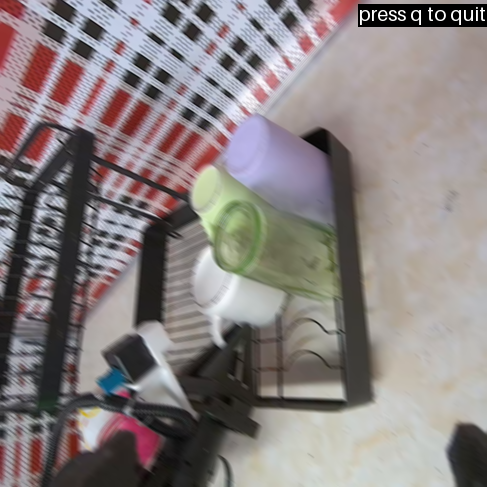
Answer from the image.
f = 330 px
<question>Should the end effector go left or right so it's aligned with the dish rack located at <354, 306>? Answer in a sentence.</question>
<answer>With the gripper as reference, the dish rack located at <354, 306> sits to the right.</answer>
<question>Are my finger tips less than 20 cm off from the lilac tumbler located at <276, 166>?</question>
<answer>no</answer>
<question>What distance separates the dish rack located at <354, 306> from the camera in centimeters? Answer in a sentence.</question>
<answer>Measured from the camera, the dish rack located at <354, 306> is 34 cm away.</answer>
